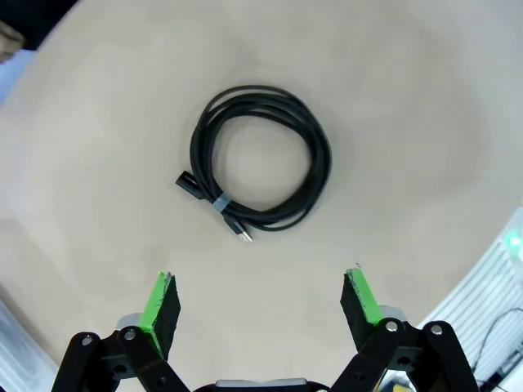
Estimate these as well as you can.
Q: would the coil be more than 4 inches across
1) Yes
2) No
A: 1) Yes
